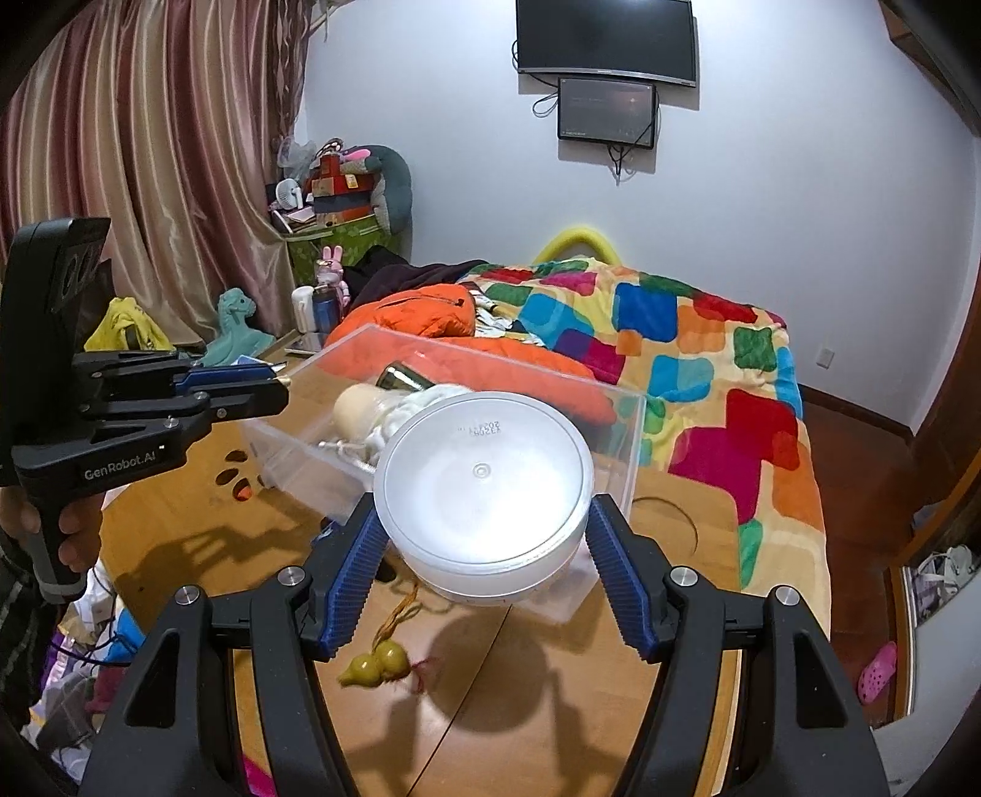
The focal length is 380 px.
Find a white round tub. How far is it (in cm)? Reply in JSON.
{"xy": [484, 484], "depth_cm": 10.3}
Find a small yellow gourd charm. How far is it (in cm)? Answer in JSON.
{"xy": [373, 666], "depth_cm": 15.7}
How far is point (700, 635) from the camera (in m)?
0.053
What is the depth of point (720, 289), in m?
1.379
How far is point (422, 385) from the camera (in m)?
0.318
